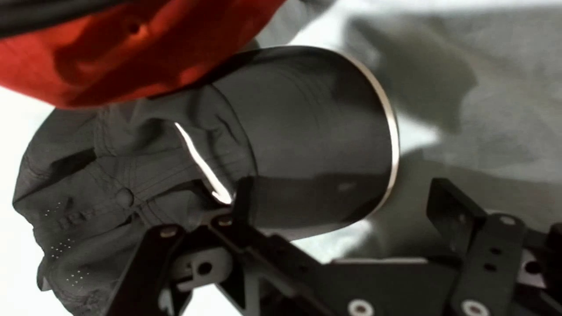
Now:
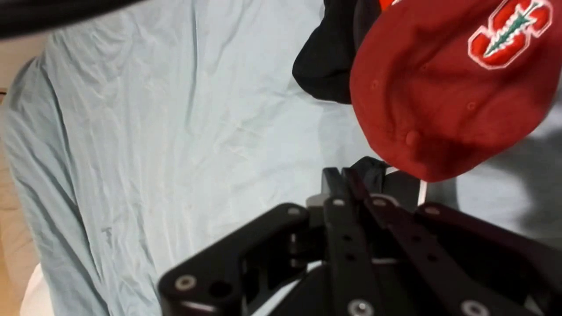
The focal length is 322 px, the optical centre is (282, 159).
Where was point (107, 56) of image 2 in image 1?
out of view
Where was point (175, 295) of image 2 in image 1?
on the gripper
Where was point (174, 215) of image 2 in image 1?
out of view
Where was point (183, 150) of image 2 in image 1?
out of view
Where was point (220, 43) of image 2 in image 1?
out of view
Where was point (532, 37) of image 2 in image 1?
out of view
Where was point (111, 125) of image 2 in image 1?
out of view
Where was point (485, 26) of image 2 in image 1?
out of view
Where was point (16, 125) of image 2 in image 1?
out of view
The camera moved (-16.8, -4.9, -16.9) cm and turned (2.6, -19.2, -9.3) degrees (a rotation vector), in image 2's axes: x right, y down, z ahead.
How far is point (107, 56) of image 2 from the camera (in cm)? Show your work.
In image 1: out of view, so can't triangulate
Estimated depth ≈ 91.4 cm
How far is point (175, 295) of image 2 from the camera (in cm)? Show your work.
In image 1: it moves with the camera, so can't triangulate
Estimated depth ≈ 8.1 cm
